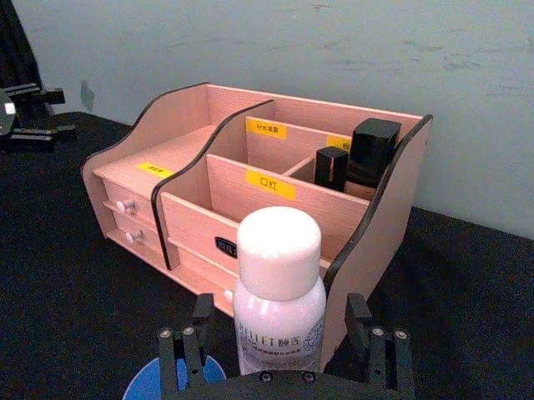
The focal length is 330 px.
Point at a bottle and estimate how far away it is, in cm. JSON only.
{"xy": [279, 295], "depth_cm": 13.3}
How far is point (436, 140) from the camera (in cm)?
37.7
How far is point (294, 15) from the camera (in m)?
0.41
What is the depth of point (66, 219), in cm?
40.9
